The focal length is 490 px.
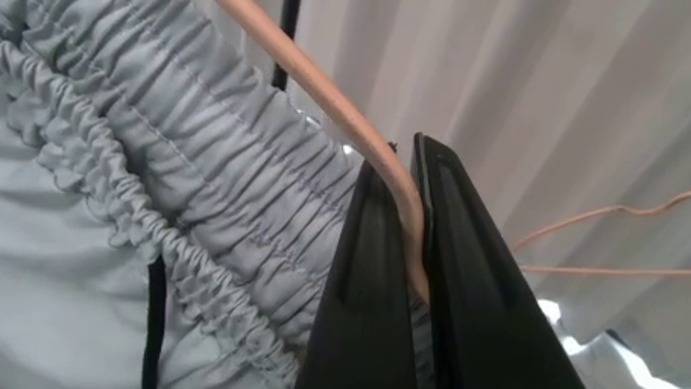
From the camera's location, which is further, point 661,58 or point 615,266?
point 615,266

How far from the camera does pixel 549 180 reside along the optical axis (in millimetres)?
1165

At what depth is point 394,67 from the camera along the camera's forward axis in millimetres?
1305

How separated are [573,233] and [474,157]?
30.4 cm

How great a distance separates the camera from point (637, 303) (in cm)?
117.8

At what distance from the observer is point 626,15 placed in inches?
34.22

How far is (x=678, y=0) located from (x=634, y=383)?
0.955 metres

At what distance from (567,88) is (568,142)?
0.125m

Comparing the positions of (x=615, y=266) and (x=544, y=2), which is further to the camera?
(x=615, y=266)

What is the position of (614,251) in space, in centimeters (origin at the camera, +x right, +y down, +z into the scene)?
(63.5, 13.4, 114.4)

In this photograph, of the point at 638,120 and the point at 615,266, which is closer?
the point at 638,120

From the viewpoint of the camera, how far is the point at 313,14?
4.383 ft

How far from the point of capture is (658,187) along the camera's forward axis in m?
1.002

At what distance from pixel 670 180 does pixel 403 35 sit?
688mm

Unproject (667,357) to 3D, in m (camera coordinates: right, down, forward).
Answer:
(0.800, 0.406, 1.203)

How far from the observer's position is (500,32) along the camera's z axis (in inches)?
41.12

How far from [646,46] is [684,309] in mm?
626

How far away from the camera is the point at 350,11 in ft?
4.068

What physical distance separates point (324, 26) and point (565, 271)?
89.9cm

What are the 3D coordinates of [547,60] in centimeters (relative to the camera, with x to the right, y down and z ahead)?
(42.9, -28.7, 101.7)

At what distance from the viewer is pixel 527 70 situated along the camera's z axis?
1.058 metres
